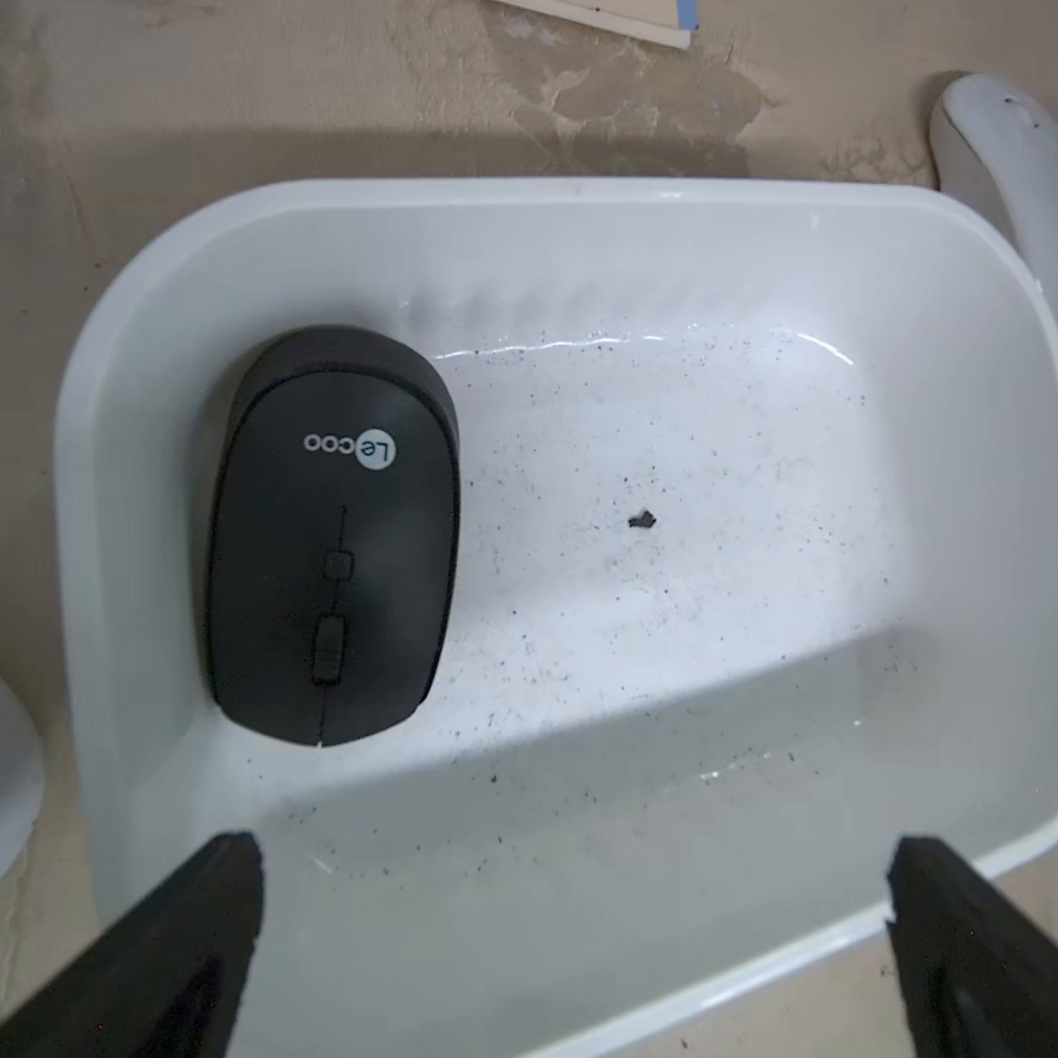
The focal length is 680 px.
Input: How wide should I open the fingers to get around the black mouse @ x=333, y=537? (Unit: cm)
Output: 5.3 centimeters
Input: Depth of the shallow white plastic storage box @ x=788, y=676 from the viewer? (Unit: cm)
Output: 22.3 centimeters
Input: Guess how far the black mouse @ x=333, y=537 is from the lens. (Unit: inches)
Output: 6.1 inches
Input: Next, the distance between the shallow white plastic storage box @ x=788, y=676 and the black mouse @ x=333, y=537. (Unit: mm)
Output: 149 millimeters
